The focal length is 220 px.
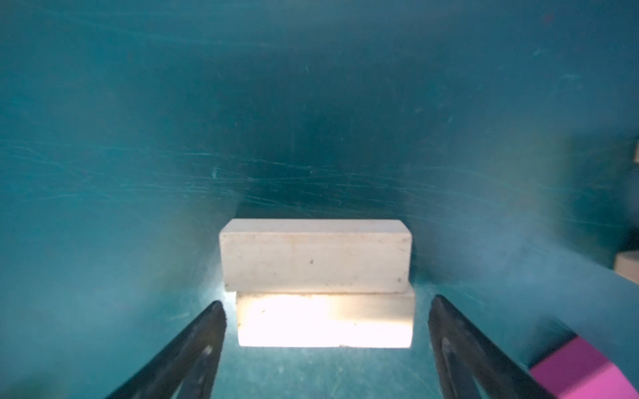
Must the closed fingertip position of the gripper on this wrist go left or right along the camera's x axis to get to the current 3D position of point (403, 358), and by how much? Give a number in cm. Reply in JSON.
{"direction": "right", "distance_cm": 4.3}

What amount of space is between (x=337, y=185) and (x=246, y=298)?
5.8 cm

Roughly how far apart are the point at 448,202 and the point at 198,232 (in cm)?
11.2

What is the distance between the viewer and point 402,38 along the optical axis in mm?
85

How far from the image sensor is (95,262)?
104 mm

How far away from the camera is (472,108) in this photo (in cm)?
9.0

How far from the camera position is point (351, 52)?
3.38 inches

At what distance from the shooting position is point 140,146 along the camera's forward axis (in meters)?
0.093

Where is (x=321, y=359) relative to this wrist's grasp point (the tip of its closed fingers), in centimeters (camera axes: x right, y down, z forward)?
(0.1, 3.5, 2.2)

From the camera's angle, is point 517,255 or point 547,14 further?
point 517,255

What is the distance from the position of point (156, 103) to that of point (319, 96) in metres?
0.065

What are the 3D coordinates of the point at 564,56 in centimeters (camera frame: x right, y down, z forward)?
(9.4, -4.6, 8.6)

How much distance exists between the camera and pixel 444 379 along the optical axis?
0.278 ft

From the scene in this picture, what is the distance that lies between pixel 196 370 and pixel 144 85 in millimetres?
102

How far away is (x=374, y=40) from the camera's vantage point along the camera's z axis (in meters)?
0.085

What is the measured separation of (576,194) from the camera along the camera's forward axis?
98 mm

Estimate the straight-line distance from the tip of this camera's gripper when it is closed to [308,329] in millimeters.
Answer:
8

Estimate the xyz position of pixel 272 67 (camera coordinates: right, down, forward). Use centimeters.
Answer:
(-1.9, -4.2, 8.7)

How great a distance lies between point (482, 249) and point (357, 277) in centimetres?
6.1

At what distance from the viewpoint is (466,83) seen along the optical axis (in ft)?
0.290

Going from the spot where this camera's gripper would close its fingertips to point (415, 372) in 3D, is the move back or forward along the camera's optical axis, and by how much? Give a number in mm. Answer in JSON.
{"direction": "forward", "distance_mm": 24}

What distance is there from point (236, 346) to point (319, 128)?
0.110 m

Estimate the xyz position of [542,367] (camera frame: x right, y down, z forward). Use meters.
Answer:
(0.112, 0.087, 0.114)
